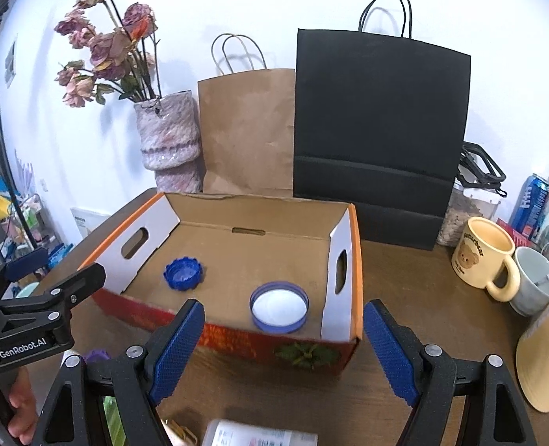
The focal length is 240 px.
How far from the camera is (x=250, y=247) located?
0.37 metres

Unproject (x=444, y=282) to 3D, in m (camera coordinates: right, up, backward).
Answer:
(0.250, -0.085, -0.284)

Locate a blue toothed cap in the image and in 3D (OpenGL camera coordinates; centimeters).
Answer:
[183, 273], at (-12.4, -6.7, -30.5)

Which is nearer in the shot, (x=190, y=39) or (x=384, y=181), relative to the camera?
(x=384, y=181)

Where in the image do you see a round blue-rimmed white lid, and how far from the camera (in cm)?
(279, 311), 26.2 cm

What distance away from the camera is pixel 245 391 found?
0.19m

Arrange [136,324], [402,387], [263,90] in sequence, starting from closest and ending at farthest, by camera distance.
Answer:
1. [402,387]
2. [136,324]
3. [263,90]

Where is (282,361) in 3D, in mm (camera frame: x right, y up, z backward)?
(7, -128, -197)

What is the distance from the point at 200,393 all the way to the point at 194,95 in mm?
527

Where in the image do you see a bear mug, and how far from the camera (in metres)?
(483, 262), 0.245 metres

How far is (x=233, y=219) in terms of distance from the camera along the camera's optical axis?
1.317ft

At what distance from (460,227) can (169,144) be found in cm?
54.3

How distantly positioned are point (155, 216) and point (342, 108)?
33.7 cm

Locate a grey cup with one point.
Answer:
[534,276]

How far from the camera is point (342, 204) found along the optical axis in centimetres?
34.1

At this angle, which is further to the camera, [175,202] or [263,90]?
[175,202]

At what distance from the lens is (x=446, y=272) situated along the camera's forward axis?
30.0 cm

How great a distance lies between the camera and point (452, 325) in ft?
0.73

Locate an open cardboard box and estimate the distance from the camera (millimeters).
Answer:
[343,236], 315 millimeters

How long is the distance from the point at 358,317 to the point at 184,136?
427mm

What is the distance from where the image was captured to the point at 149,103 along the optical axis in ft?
1.18

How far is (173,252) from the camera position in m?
0.36
